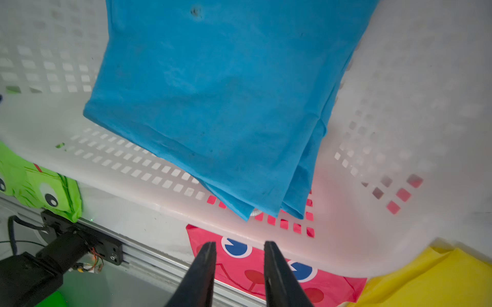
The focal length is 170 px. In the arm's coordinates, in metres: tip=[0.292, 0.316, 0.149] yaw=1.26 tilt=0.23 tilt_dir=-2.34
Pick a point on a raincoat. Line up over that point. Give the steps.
Raincoat: at (226, 92)
Where the gripper would land: (252, 209)
Gap right in the image ≈ -0.030 m
Gap up in the image ≈ 0.074 m
Image right, in the arm's axes = (cos(yaw), sin(yaw)) = (cos(1.26), sin(1.26)) = (0.306, 0.952)
Image up, in the arm's axes = (-sin(yaw), cos(yaw)) = (-0.952, 0.306)
Move = gap right × image right + gap up × image up = -0.030 × (0.306, 0.952) + 0.074 × (-0.952, 0.306) = (-0.080, -0.006) m
Target = tip + move = (0.292, 0.316) + (-0.080, -0.006) = (0.212, 0.310) m
Distance to move = √((-0.080)² + (-0.006)²) = 0.080 m
Already lined up (within 0.02 m)? 0.080 ≥ 0.02, so no
